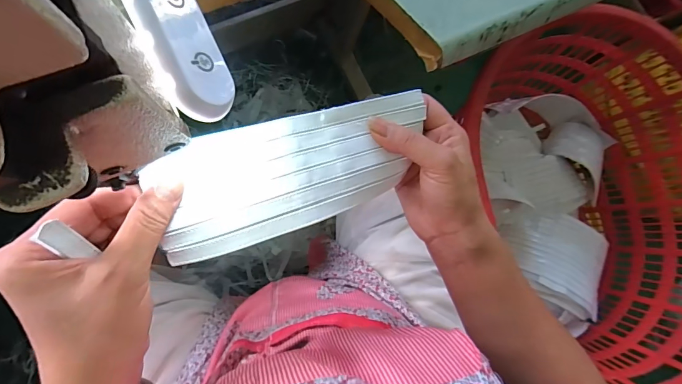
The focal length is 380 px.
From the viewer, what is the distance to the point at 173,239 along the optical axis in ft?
0.792

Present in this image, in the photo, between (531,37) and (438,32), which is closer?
(438,32)

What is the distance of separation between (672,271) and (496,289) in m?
0.650

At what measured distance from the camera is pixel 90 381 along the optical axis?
0.653ft

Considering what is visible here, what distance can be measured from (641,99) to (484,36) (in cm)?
51.3

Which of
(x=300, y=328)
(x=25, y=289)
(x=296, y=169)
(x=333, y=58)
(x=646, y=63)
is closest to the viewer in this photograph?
(x=25, y=289)

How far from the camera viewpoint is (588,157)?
80.7 centimetres

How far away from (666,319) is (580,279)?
16.0 cm

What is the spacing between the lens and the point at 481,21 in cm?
42.7

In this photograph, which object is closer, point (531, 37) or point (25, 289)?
point (25, 289)

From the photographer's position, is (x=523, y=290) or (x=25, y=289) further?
(x=523, y=290)

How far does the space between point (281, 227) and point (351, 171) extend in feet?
0.225

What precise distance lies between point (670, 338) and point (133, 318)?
870 millimetres

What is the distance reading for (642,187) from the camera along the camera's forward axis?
79.1 centimetres

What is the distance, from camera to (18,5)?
0.062 metres

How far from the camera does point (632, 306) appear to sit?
78.0 cm

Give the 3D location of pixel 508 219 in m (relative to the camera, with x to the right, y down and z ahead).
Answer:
(0.360, 0.060, 0.813)

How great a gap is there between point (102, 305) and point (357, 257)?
369 mm

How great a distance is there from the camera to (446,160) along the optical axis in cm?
28.8

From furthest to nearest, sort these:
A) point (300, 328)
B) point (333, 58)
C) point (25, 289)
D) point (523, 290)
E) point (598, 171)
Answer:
point (333, 58)
point (598, 171)
point (300, 328)
point (523, 290)
point (25, 289)

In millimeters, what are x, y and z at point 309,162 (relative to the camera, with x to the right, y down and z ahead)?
(-23, -21, 271)

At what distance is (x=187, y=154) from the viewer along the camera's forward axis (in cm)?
23.9

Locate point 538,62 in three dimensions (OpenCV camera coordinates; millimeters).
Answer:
(392, -258, 754)
